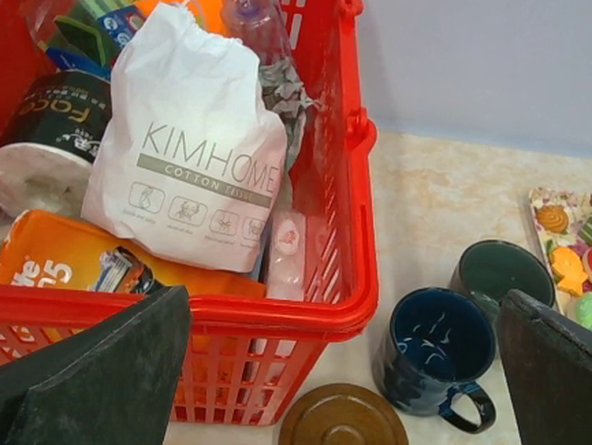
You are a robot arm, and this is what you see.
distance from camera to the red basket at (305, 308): 24.5 cm
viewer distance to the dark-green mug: 49.9 cm
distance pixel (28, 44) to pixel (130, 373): 50.2 cm
